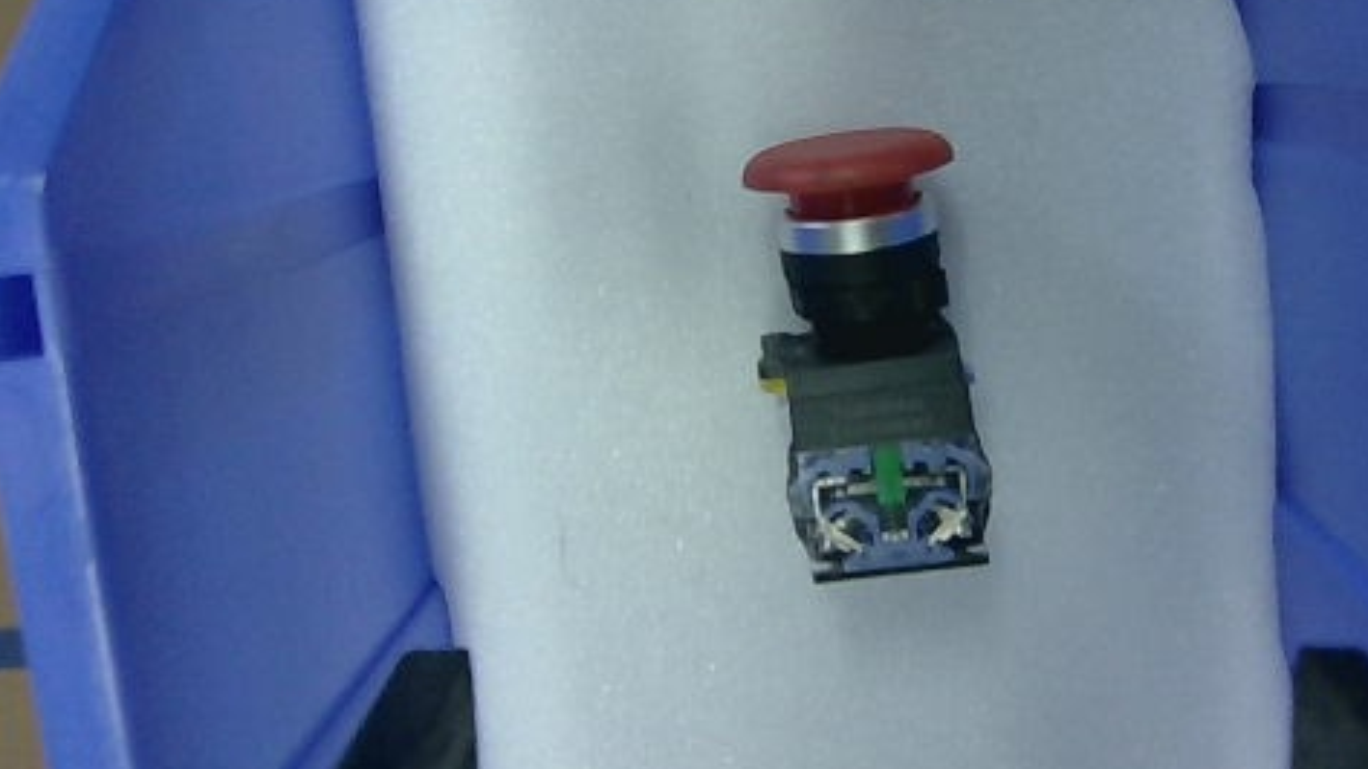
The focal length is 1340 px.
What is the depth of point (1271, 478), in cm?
26.6
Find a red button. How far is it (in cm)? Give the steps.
Pixel: (845, 174)
Edge pixels: (747, 185), (940, 165)
Apparent size = sqrt((940 - 747)^2 + (185 - 165)^2) = 194 px
Real size: about 3.4 cm
Depth = focal length * real size / apparent size = 1340 * 3.4 / 194 = 23.5 cm
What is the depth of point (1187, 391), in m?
0.27
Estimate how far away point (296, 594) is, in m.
0.21
